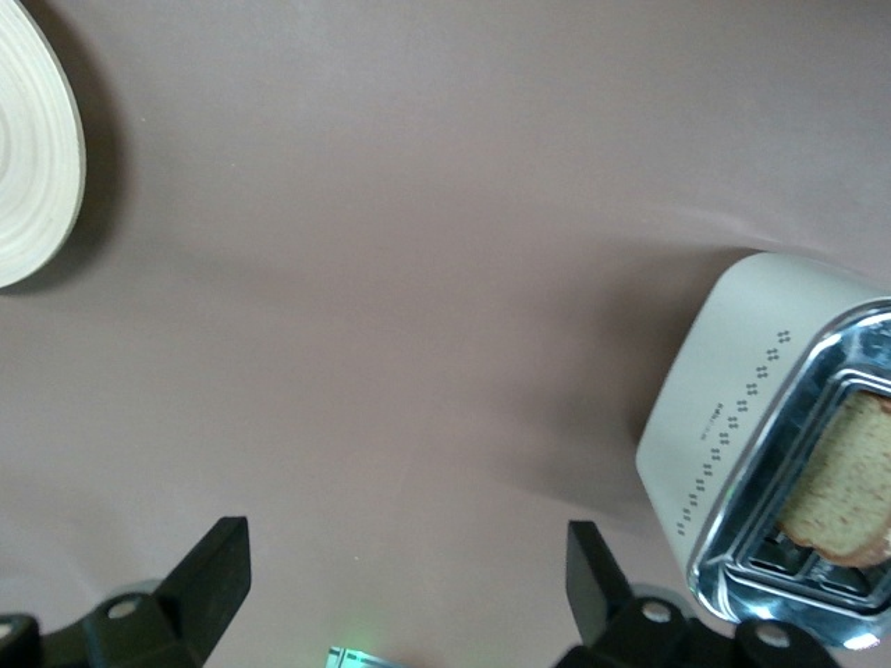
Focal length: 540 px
Lining my fingers up with the bread @ (837, 511) takes a sideways move of 25.3 cm right.
Lining my fingers up with the toaster @ (790, 333) takes a sideways move of 23.2 cm right.
The up/down offset of the toaster @ (790, 333) from the tool axis, in the tool frame, is 4.0 cm up.
The camera sees the toaster @ (790, 333) at a depth of 34.3 cm.
